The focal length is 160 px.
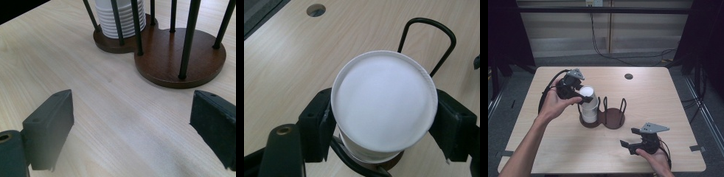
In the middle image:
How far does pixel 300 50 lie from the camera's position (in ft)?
1.14

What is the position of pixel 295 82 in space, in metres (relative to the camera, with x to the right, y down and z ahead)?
(-0.131, -0.012, 0.315)

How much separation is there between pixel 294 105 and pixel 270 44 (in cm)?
16.7

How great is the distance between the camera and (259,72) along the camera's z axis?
0.33m

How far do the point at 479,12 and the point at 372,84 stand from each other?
0.44m

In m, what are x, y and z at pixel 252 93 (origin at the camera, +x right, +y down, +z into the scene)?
(-0.211, 0.011, 0.308)

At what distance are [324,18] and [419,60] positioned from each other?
24.7cm

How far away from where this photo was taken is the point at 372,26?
0.37 metres

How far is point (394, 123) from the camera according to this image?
0.08 meters

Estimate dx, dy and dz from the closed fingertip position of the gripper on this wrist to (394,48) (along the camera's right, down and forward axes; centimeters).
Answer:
(5.8, -9.3, 22.8)

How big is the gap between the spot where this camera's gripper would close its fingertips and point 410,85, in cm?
3.3

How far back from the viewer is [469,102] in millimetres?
283

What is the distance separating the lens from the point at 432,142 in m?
0.26

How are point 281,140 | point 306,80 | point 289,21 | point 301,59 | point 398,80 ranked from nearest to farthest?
point 281,140 < point 398,80 < point 306,80 < point 301,59 < point 289,21

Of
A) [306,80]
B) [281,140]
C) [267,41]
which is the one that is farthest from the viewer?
[267,41]

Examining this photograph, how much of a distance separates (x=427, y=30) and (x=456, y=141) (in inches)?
13.51

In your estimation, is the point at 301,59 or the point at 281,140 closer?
the point at 281,140

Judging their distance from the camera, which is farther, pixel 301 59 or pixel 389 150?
pixel 301 59

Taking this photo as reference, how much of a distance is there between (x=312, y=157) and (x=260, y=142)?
25.2 centimetres

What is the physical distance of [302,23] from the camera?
38.3 cm

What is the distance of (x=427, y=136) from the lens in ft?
0.86

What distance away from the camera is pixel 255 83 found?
318 millimetres

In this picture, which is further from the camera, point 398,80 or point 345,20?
point 345,20

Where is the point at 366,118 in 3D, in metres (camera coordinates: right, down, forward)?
(0.002, 0.014, 0.077)

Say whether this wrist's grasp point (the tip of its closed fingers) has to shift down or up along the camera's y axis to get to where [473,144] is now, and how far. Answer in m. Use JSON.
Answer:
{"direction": "down", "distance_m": 0.018}

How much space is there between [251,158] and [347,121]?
0.04 m

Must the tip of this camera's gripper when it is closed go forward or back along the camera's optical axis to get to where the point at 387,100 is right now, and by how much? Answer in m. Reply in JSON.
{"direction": "back", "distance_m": 0.033}
